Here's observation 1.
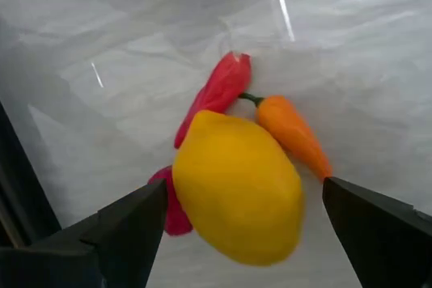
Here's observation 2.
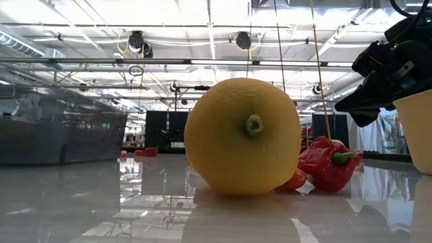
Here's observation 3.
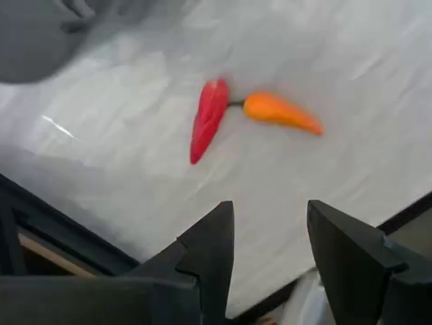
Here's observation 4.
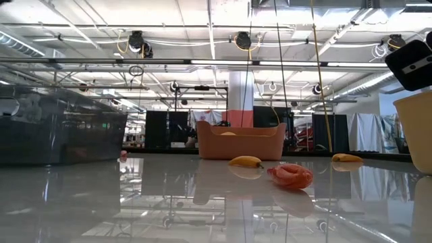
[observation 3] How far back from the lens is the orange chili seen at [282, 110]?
Its depth is about 0.17 metres.

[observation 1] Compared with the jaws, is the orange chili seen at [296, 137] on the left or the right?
Right, judging by the image.

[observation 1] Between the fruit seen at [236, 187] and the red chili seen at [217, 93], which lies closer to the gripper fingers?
It's the fruit that's closer.

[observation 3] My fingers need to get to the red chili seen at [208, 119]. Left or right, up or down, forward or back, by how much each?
It needs 0.03 metres left, 0.02 metres up and 0.07 metres forward.

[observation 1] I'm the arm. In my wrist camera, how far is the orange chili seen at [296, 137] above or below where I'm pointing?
Nudge it 0.02 metres up.

